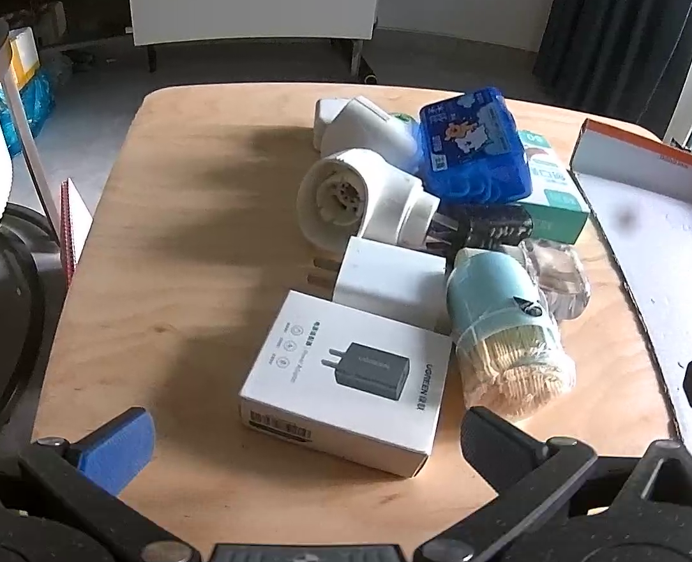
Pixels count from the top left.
1. Say which is nearer to the lens: the white adapter at (392, 282) or the green box at (555, 193).
The white adapter.
2. Which is closer to where the photo was taken from, the toothpick jar at (503, 333) or the blue pack at (475, 148)?
The toothpick jar.
3. dist the toothpick jar at (503, 333) to pixel (403, 59)? (Unit: centimetres)
Around 146.9 cm.
4. How much distance separates the camera from the wooden table at (184, 276)? (Unit: centimetres)
Around 24.0 cm.
5. How far is the white charger box at (344, 378) from where the picture was taken? (Unit: centimetres)
Around 17.8 cm.
